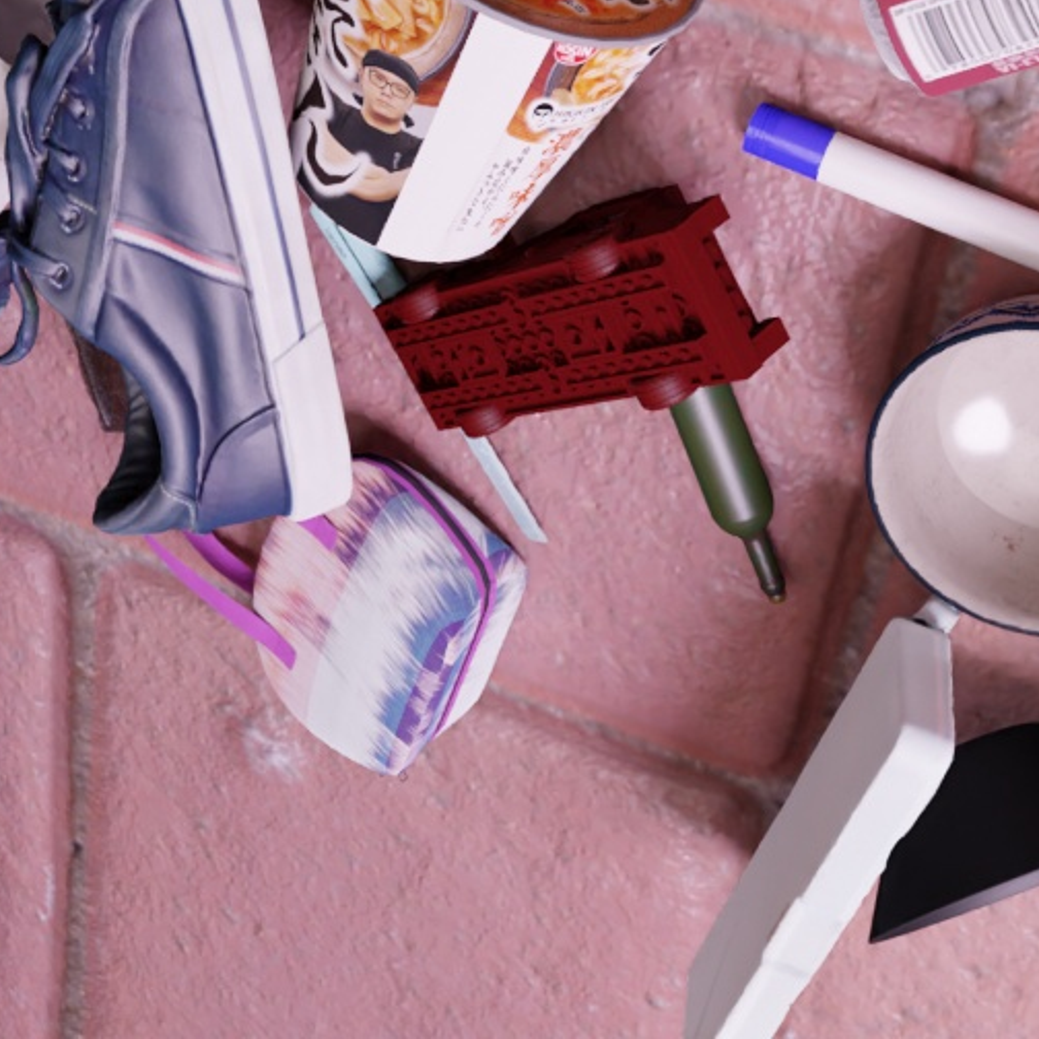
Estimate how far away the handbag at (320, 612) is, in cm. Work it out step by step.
Opposite edges: (190, 535), (395, 774)
Actual size ≈ 13.1 cm
Size in pixels = √((395 − 190)² + (774 − 535)²) = 315 px
Focal length ≈ 1890 px
Depth = focal length × actual size / size in pixels = 1890 × 13.1 / 315 = 78.6 cm
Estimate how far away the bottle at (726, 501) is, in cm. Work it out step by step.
Opposite edges: (695, 389), (779, 600)
Actual size ≈ 8.5 cm
Size in pixels = √((779 − 695)² + (600 − 389)²) = 227 px
Depth = focal length × actual size / size in pixels = 1890 × 8.5 / 227 = 70.8 cm
